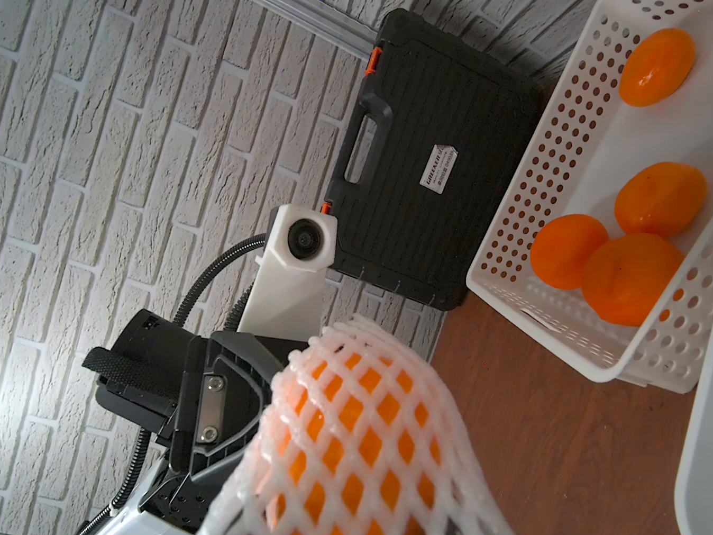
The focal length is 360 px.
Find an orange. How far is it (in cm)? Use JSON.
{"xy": [659, 64], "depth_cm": 33.5}
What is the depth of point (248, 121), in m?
0.632
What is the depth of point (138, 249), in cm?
61.9
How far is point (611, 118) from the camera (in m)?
0.408
